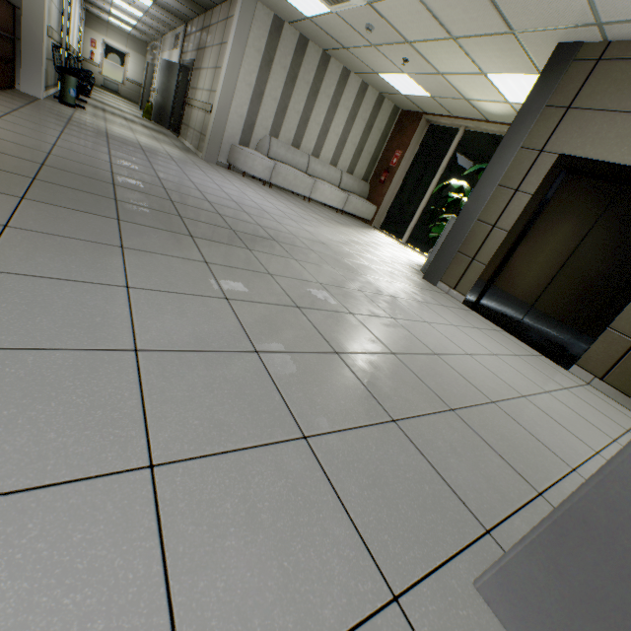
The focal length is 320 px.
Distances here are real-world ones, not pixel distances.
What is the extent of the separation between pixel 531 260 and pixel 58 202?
490 centimetres

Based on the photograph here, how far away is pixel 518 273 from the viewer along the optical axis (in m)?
4.18

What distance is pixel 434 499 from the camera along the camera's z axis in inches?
44.3

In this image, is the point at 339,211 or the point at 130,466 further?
the point at 339,211

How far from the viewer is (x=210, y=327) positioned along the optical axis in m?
1.51

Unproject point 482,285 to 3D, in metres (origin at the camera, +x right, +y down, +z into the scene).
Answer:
(2.33, -0.42, 4.39)

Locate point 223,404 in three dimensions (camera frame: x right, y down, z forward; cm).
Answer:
(-33, 32, 112)

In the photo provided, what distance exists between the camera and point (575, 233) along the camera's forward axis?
3.73 meters

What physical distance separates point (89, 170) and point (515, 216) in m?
4.93

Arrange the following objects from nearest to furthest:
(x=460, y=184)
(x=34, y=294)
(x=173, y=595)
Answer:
(x=173, y=595) < (x=34, y=294) < (x=460, y=184)

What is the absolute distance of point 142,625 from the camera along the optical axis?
581 millimetres

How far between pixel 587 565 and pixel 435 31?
648 cm

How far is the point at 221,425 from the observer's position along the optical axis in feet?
3.41

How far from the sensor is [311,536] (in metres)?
0.84

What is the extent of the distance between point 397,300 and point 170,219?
2.30 meters

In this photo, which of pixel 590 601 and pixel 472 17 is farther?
pixel 472 17

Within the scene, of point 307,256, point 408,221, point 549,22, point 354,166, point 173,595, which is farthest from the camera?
point 354,166

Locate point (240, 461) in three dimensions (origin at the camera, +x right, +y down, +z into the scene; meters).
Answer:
(-0.23, 0.44, 0.95)

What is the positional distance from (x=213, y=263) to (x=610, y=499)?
2.18 meters

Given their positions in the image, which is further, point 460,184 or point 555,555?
point 460,184

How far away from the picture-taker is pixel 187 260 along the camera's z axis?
208cm

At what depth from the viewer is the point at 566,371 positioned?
3553 millimetres

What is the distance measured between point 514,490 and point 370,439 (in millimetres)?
680
